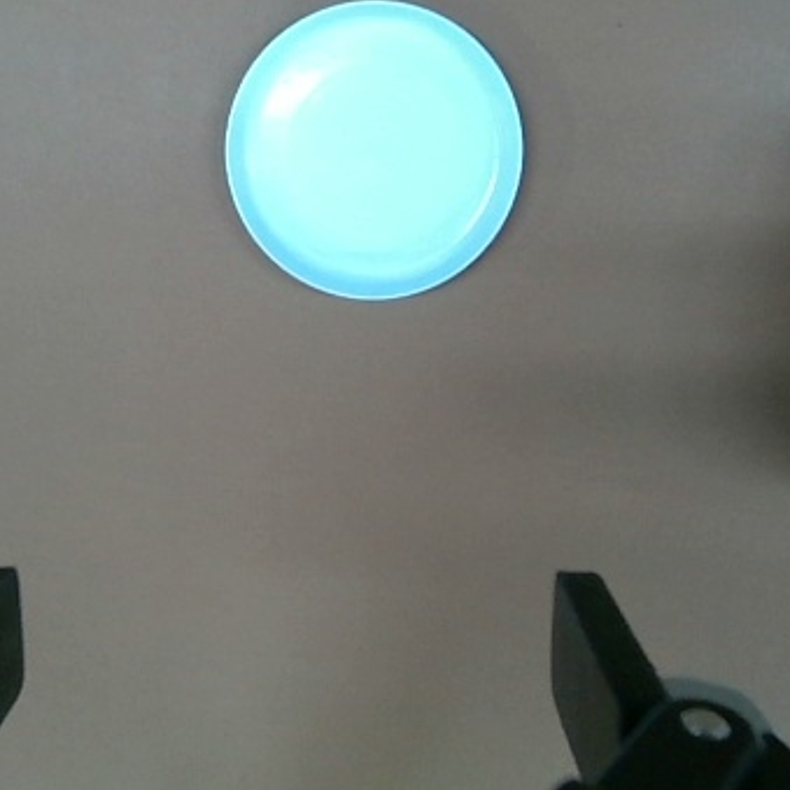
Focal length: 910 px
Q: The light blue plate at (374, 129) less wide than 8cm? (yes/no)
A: No
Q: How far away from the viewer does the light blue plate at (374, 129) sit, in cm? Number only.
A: 57.4
